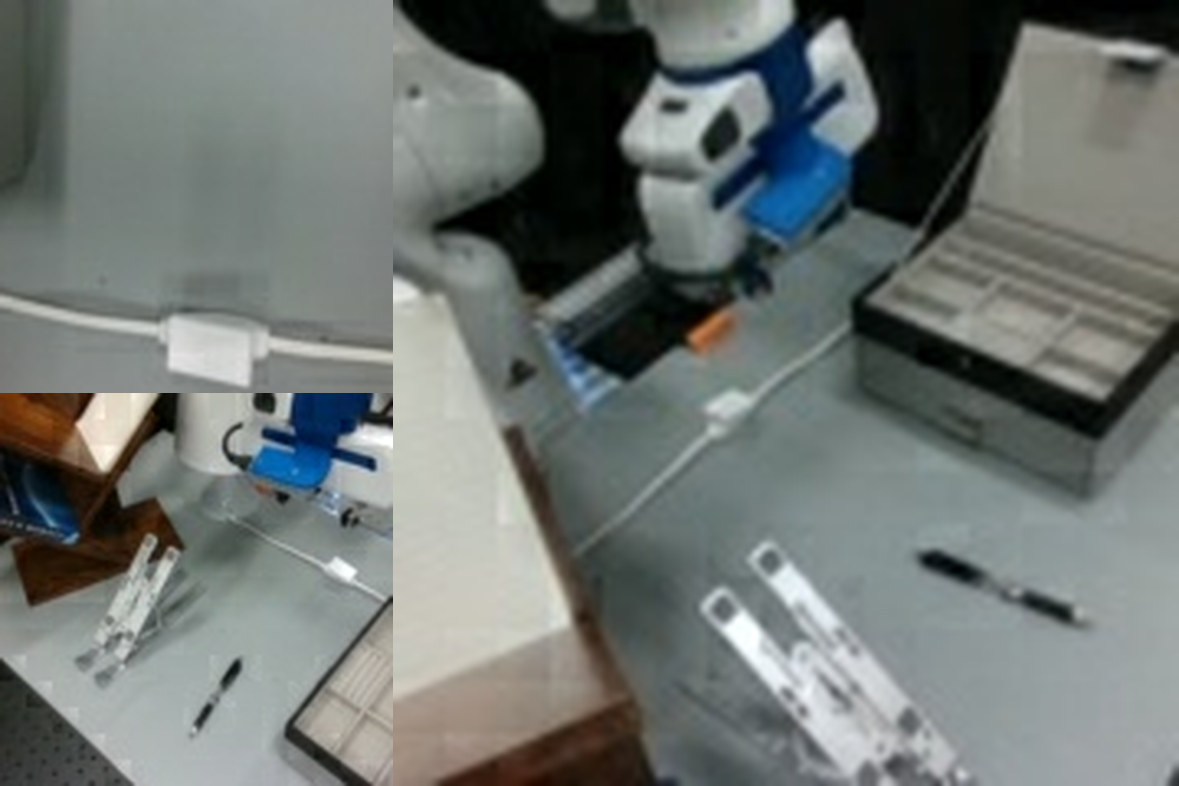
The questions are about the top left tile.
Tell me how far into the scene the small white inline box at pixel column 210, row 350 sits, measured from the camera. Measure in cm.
30.7
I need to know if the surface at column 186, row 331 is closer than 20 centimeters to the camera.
No.
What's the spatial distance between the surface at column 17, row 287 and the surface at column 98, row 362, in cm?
6.2
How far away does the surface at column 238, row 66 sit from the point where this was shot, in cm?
30.0
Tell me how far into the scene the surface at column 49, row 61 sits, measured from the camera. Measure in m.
0.308
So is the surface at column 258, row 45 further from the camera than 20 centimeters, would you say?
Yes.
